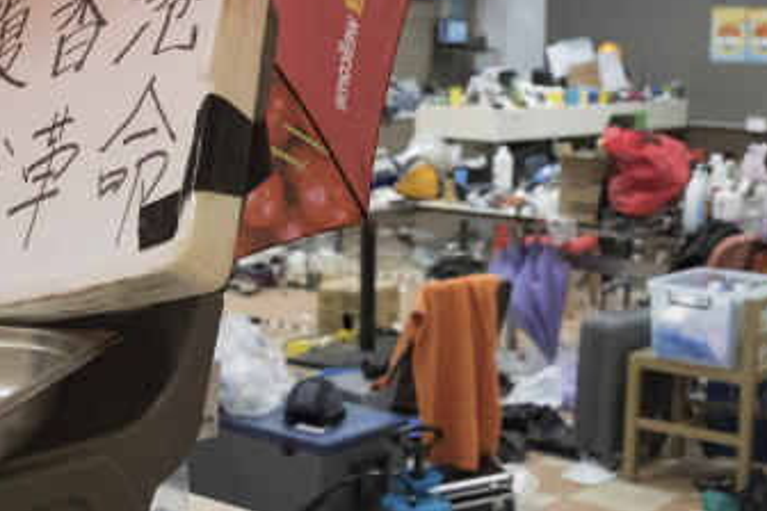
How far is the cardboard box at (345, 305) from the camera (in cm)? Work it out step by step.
Edge pixels: (315, 305), (401, 305)
Physical span ≈ 40.4 cm
Apparent span = 401 - 315 = 86 px
Focal length ≈ 1390 px
Depth = focal length · physical span / apparent span = 1390 · 40.4 / 86 = 653.0 cm
